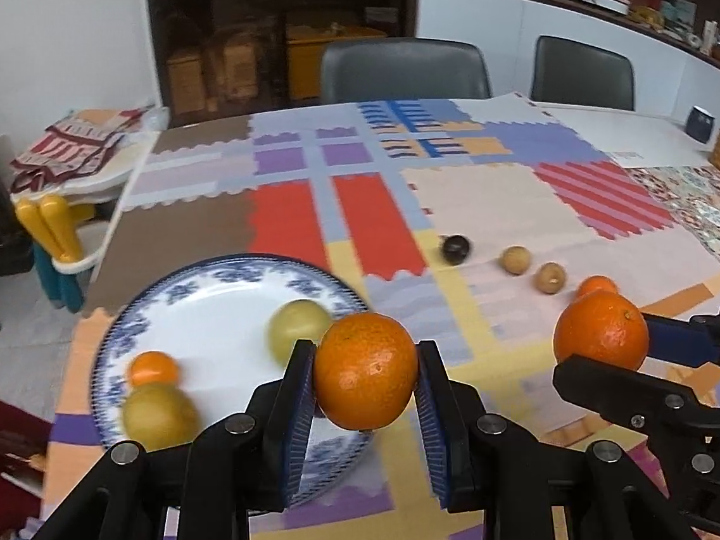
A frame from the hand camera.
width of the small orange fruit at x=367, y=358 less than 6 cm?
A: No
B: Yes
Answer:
B
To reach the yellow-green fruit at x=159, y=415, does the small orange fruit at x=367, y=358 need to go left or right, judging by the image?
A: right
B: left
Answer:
B
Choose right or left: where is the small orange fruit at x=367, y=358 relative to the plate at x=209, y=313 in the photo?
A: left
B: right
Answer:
B
